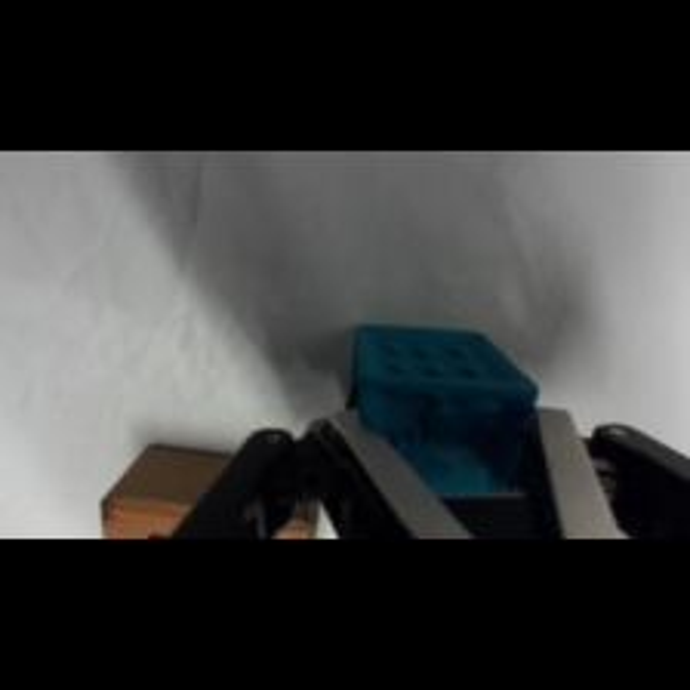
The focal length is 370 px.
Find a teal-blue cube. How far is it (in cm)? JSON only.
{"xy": [454, 405], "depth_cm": 10.9}
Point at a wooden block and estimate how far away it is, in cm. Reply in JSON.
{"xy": [164, 485], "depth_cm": 15.6}
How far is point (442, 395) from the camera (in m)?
0.109
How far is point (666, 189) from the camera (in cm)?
13.5
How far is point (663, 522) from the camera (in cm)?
9.5
